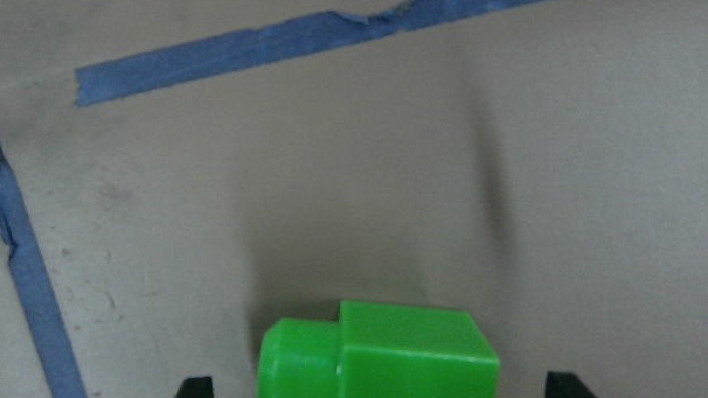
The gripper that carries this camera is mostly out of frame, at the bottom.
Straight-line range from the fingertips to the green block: 0.033 m.
